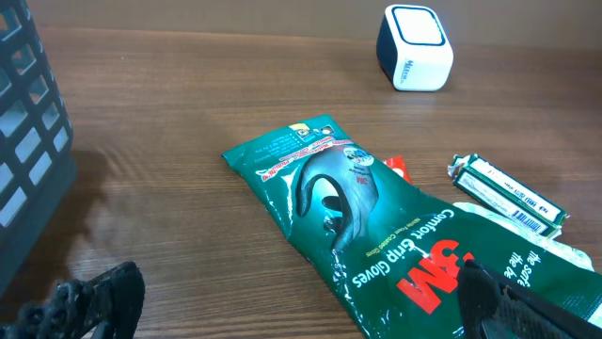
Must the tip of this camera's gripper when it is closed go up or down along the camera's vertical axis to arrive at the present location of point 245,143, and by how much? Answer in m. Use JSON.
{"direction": "up", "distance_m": 0.061}

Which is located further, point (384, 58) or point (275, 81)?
point (384, 58)

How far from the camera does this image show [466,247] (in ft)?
0.733

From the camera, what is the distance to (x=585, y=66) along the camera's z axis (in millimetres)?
614

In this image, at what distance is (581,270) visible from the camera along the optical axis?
19.7 cm

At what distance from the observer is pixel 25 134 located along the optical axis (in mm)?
205

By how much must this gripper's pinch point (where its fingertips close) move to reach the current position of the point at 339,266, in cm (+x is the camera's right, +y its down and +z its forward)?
(2.7, 3.7, 12.7)

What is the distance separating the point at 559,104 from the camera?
0.486m

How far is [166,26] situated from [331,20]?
30.0 centimetres

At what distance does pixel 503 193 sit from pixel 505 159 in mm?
99

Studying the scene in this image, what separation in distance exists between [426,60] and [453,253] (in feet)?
1.029

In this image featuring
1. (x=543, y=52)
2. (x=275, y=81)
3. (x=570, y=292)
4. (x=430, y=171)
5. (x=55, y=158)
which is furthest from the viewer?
(x=543, y=52)

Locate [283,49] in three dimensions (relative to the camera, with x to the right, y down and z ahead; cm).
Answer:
(-3.4, -21.1, 53.2)

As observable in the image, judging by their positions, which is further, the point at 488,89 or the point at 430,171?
the point at 488,89

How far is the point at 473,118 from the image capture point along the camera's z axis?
433mm

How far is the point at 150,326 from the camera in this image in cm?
20.3

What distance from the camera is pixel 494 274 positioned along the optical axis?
83 mm

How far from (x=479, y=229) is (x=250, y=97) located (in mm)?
309

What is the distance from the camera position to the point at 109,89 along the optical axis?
39.5 centimetres

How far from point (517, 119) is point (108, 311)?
1.734 ft

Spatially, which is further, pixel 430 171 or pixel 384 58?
pixel 384 58

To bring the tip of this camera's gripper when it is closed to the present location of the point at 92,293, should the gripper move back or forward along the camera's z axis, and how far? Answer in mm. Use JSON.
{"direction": "back", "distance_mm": 23}

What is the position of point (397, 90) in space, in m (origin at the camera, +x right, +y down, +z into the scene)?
(0.144, -0.121, 0.465)

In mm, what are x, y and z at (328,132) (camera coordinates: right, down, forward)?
(29, -42, 338)

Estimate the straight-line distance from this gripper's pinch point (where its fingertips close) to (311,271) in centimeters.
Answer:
15.5

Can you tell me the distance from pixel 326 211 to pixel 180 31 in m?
0.473

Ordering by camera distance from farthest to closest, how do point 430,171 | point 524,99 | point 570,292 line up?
point 524,99
point 430,171
point 570,292
